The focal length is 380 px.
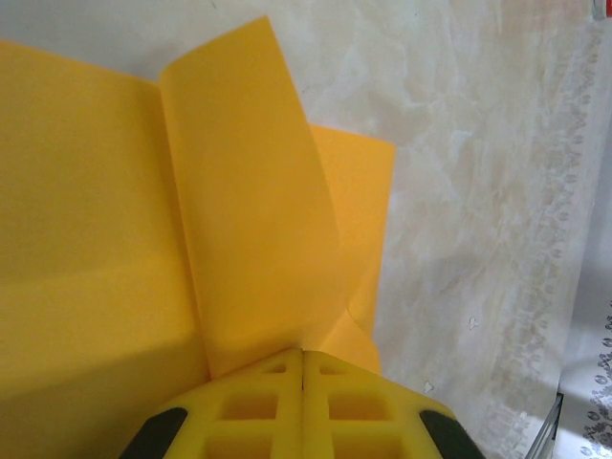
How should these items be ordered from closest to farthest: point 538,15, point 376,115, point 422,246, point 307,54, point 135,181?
point 135,181
point 307,54
point 376,115
point 422,246
point 538,15

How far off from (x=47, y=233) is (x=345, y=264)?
7.0 cm

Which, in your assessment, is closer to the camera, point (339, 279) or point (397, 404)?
point (397, 404)

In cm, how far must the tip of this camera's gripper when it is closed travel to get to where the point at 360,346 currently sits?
2.9

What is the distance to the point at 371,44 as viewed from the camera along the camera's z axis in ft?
0.328

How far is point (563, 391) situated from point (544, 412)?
0.164 m

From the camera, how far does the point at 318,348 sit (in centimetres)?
9.8

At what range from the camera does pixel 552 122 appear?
0.262 m

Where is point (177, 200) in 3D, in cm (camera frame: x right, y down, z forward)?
(-2.1, -0.6, 6.6)

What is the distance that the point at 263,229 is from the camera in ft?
0.250

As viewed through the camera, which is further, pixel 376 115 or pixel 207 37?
pixel 376 115

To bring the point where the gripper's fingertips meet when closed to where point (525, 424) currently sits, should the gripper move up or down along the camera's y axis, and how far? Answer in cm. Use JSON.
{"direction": "down", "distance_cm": 16.3}

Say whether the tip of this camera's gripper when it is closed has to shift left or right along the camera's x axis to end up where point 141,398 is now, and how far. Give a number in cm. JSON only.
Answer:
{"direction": "left", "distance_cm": 3.0}

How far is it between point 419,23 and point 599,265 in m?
0.617

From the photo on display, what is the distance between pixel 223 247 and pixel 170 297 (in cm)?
1.3

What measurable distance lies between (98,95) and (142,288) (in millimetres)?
31

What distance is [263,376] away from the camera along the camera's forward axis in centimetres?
7.6

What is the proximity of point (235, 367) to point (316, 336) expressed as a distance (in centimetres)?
2.4

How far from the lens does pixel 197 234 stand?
0.221 ft

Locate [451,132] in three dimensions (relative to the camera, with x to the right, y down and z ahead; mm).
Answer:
(59, -39, 144)

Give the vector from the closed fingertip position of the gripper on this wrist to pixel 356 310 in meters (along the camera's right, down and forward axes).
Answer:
(0.016, -0.011, 0.018)

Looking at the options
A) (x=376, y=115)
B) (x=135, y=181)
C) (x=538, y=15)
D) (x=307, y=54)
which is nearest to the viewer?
(x=135, y=181)

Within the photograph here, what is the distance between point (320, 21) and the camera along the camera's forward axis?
8.5 centimetres

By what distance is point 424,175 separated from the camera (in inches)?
5.25

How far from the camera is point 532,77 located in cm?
21.0

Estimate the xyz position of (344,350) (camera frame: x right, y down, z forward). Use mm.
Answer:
(13, 34, 109)
